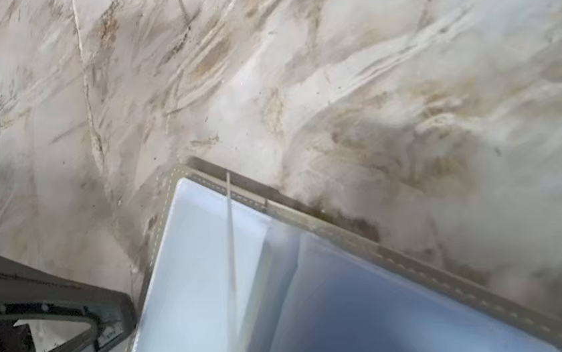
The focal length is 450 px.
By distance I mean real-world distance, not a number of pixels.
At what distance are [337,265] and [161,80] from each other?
0.14m

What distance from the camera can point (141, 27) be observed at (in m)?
0.24

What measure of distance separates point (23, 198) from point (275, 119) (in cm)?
24.9

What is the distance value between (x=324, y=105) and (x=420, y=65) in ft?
0.11

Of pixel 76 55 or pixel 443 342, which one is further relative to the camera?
pixel 76 55

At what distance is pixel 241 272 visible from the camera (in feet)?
0.50

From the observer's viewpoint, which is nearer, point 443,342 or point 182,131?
point 443,342

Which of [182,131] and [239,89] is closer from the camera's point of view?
[239,89]

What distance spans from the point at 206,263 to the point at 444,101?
0.09m

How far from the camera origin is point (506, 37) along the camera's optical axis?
122 mm

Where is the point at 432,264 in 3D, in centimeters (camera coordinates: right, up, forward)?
(3.9, -2.1, 12.6)

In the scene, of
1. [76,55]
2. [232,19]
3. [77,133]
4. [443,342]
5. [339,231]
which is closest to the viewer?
[443,342]

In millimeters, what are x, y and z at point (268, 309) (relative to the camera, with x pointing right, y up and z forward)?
(-5, -38, 143)

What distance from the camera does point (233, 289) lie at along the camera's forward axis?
0.502 feet

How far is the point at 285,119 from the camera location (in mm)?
166

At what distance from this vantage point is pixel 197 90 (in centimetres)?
20.3

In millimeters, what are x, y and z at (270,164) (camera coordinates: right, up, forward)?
(-5, 4, 168)

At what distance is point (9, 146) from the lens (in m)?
0.36

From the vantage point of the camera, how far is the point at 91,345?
0.18 metres

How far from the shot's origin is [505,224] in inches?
4.59

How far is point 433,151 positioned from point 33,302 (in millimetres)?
153

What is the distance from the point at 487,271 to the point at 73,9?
0.32 meters

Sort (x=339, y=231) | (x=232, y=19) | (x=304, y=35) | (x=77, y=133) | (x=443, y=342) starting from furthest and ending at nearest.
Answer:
(x=77, y=133) > (x=232, y=19) > (x=304, y=35) > (x=339, y=231) > (x=443, y=342)
